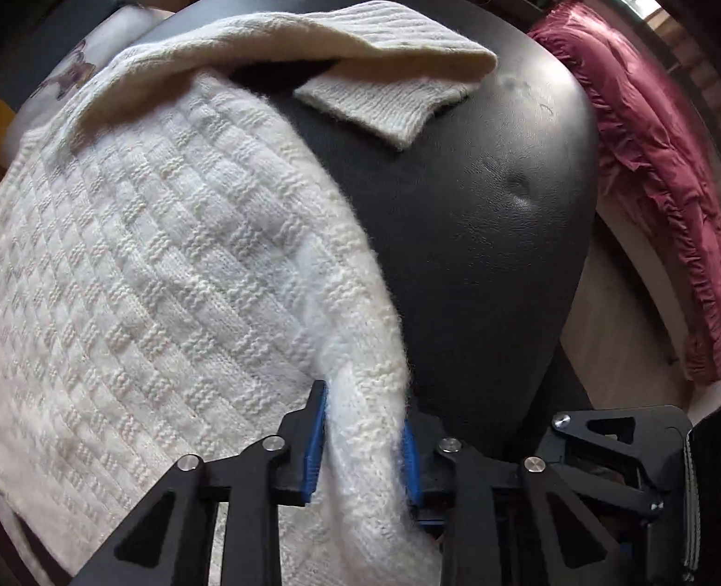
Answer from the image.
Question: How far back from the lens is the spot at (347, 80)?
Answer: Looks like 15.7 cm.

Question: Which of these two is further from the camera: the spot at (571, 207), the spot at (471, 398)?
Answer: That's the spot at (571, 207).

Question: When you look at this picture and think about how far things are from the camera, which would you say is nearer, the spot at (166, 154) or the spot at (373, 464)?
Answer: The spot at (373, 464) is nearer.

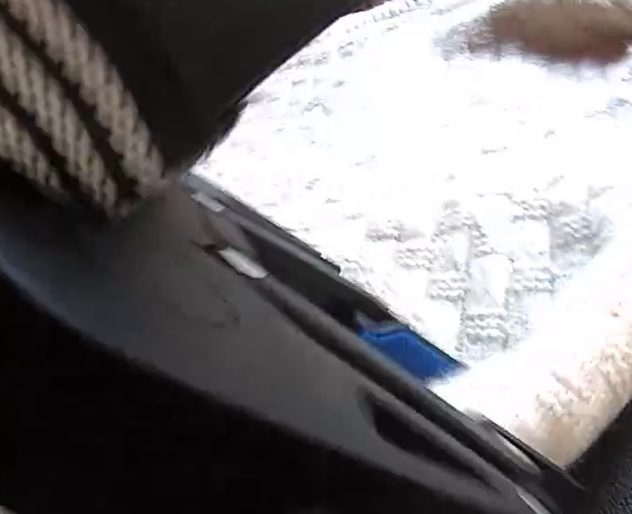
Question: How far back from the lens is the spot at (583, 395)?
Answer: Looks like 14.4 cm.

Question: Which of these two is further from the camera: the spot at (547, 419), the spot at (506, 84)?
Answer: That's the spot at (506, 84).

Question: When you look at this picture and think about how far things are from the camera, which would you say is nearer, the spot at (425, 190) or the spot at (518, 33)?
Answer: The spot at (425, 190) is nearer.

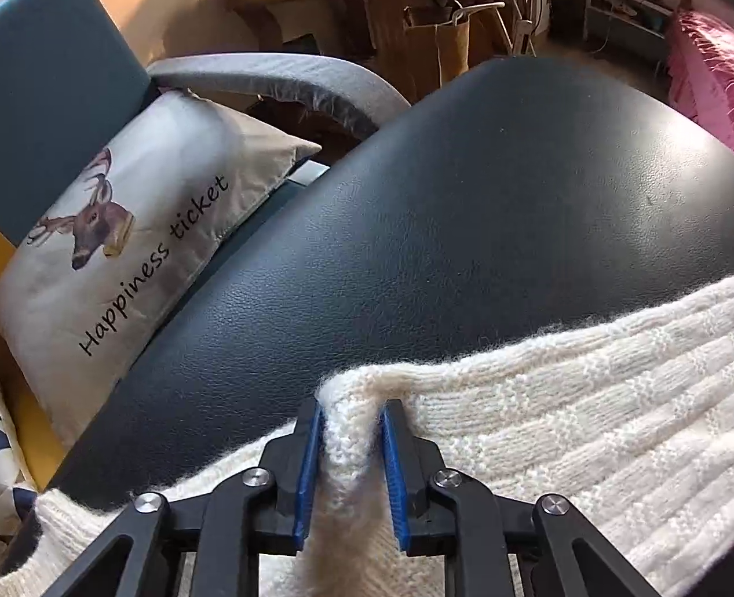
Question: How far back from the lens is the spot at (191, 477)?
Answer: Looks like 12.0 cm.

Question: Which of these two is further from the camera: the spot at (293, 301), the spot at (201, 172)?
Answer: That's the spot at (201, 172).

Question: When you look at this picture and think about how far things are from the camera, which would you say is nearer, the spot at (153, 417) or the spot at (549, 135)?
Answer: The spot at (153, 417) is nearer.

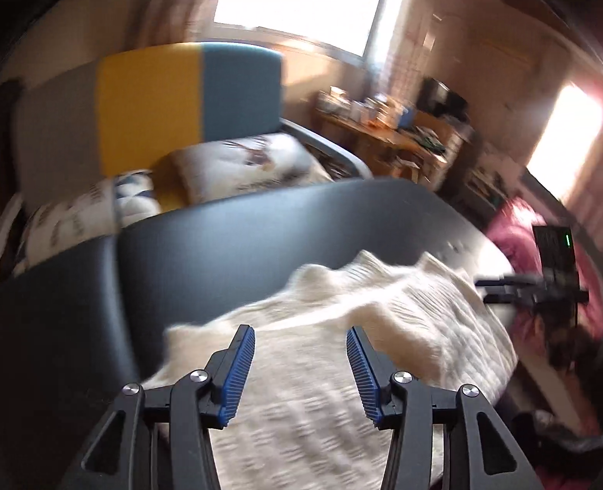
Question: How far back from the lens is the spot at (399, 283)?
Answer: Looks like 28.0 cm.

Question: Which of these two is further from the camera: the spot at (337, 357), the spot at (176, 164)?
Answer: That's the spot at (176, 164).

Question: When you look at this picture and think about how far things are from the camera, which would you say is nearer, the spot at (374, 125) or the spot at (304, 278)?
Answer: The spot at (304, 278) is nearer.

